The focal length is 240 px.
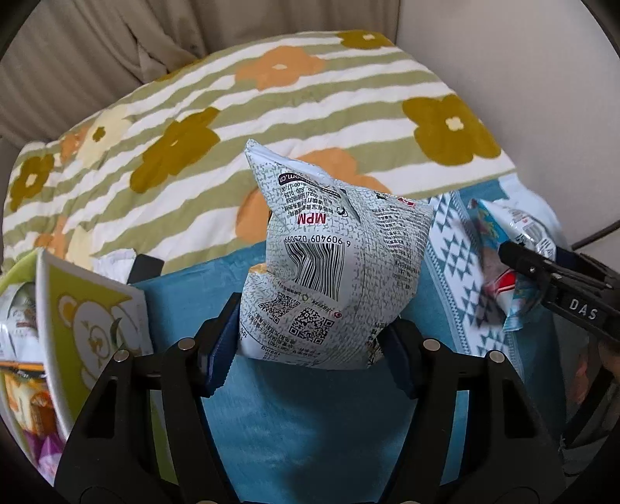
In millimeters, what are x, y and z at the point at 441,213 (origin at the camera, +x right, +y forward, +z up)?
(131, 211, 28)

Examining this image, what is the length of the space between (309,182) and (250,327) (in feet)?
0.213

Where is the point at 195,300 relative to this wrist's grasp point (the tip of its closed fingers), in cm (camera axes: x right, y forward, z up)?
(-10.2, 6.1, -1.9)

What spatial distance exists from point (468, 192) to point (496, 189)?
4.6cm

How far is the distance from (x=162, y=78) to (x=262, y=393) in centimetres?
107.9

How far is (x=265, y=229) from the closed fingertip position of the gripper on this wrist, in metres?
0.323

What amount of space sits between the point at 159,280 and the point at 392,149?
1.633ft

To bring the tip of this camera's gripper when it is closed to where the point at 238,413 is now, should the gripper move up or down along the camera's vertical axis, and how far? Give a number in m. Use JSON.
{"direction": "down", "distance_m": 0.109}

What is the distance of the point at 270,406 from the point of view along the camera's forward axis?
157mm

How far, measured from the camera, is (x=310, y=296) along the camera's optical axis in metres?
0.088

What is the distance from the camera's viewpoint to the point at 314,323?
88mm

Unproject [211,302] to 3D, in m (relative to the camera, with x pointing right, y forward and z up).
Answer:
(-0.086, 0.191, -0.054)

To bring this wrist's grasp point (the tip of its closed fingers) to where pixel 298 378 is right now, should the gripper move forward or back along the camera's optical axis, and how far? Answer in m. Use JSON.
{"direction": "forward", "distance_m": 0.035}

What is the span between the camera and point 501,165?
42.9 centimetres

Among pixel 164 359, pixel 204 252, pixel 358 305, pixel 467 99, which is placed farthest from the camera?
pixel 467 99

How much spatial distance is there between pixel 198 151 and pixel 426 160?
0.534 meters

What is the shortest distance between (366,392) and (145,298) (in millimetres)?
216

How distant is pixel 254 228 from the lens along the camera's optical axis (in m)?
0.439

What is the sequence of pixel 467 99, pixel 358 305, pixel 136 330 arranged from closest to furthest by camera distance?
1. pixel 358 305
2. pixel 136 330
3. pixel 467 99

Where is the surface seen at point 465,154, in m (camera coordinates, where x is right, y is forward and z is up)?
(0.374, 0.458, 0.208)

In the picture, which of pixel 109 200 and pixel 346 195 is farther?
pixel 109 200

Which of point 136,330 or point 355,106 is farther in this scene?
point 355,106

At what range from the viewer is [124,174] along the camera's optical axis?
51.4 cm

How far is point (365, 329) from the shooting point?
0.091 meters

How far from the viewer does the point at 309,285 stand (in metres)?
0.088

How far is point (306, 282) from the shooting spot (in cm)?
8.8
